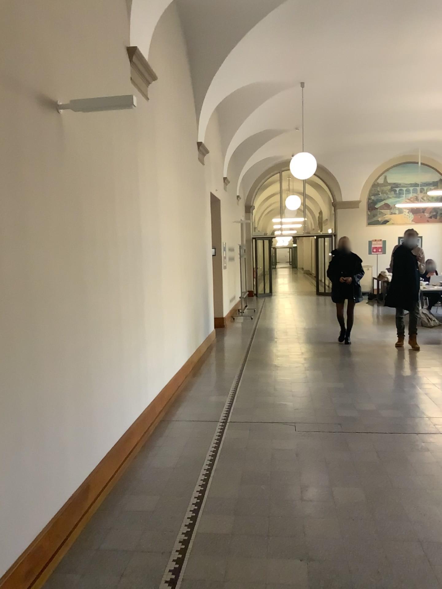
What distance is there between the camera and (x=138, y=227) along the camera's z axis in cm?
420

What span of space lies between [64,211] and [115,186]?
2.98ft

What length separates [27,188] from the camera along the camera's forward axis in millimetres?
2328

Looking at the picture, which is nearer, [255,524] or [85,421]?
[255,524]

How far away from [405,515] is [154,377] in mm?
2627

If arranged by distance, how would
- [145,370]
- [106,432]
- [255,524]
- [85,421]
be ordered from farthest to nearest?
[145,370]
[106,432]
[85,421]
[255,524]

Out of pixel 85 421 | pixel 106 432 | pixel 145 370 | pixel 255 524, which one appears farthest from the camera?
pixel 145 370

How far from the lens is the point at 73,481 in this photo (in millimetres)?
2781

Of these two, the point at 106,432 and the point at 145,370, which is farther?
the point at 145,370

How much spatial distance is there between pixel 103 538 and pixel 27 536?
1.68 ft

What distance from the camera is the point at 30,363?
2.33 m

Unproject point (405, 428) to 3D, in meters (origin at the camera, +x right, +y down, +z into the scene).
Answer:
(1.58, 1.19, 4.17)

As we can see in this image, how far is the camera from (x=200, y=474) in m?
3.44

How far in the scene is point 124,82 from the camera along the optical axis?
3816 mm

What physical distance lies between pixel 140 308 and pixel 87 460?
1.53 meters

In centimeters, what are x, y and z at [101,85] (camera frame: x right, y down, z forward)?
(-82, -139, 336)

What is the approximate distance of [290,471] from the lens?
3.43 meters

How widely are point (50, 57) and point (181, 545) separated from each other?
8.80ft

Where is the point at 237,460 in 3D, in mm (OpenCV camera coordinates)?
(127, 1284, 3652)

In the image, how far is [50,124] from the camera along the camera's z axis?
2602 millimetres

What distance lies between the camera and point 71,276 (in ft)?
9.24

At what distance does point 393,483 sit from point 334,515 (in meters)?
0.61
